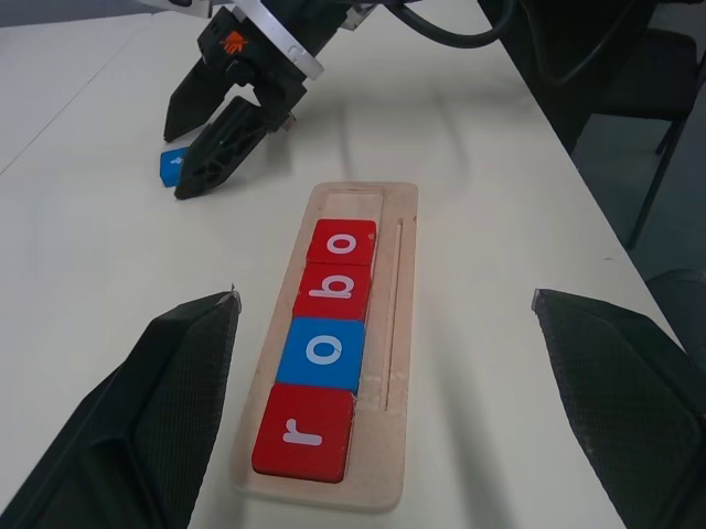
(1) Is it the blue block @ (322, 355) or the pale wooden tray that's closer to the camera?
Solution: the pale wooden tray
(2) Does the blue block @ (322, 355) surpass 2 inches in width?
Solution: no
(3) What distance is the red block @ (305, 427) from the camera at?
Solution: 5.9 inches
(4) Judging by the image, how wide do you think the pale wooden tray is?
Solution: 2.4 inches
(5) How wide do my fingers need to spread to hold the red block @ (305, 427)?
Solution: 1.2 inches
